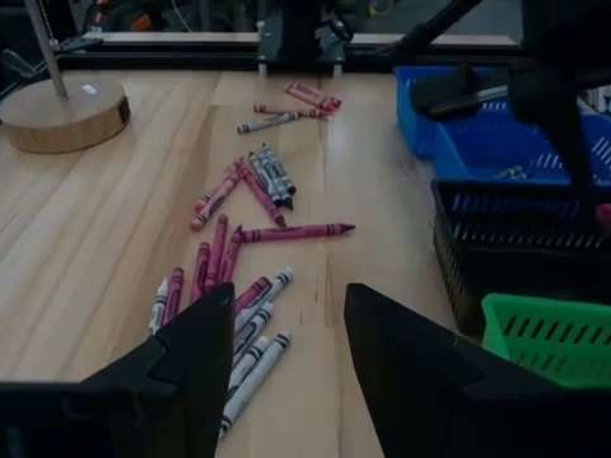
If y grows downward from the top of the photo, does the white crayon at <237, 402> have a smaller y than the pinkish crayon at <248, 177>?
No

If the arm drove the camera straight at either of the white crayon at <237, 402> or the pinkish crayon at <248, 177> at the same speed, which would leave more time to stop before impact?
The pinkish crayon

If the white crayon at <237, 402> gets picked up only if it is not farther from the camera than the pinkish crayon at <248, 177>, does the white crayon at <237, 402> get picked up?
Yes

